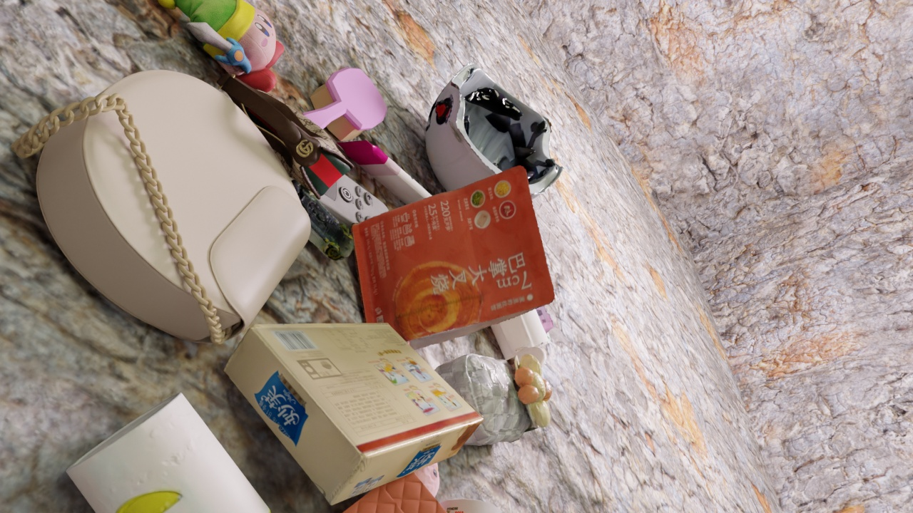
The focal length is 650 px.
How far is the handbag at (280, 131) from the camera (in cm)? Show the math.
Endpoints: (222, 74), (327, 190)
Actual size ≈ 16.2 cm
Apparent size = √((327 − 222)² + (190 − 74)²) = 156 px
Depth = focal length × actual size ÷ apparent size = 650 × 16.2 ÷ 156 = 67.5 cm
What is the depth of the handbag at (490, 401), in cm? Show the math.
Endpoints: (447, 383), (547, 383)
Actual size ≈ 12.4 cm
Apparent size = 547 − 447 = 100 px
Depth = focal length × actual size ÷ apparent size = 650 × 12.4 ÷ 100 = 80.6 cm
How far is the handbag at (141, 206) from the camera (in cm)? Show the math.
Endpoints: (103, 91), (243, 331)
Actual size ≈ 23.3 cm
Apparent size = √((243 − 103)² + (331 − 91)²) = 278 px
Depth = focal length × actual size ÷ apparent size = 650 × 23.3 ÷ 278 = 54.5 cm
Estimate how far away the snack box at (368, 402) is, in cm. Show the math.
Endpoints: (260, 324), (388, 483)
Actual size ≈ 18.8 cm
Apparent size = √((388 − 260)² + (483 − 324)²) = 204 px
Depth = focal length × actual size ÷ apparent size = 650 × 18.8 ÷ 204 = 59.9 cm
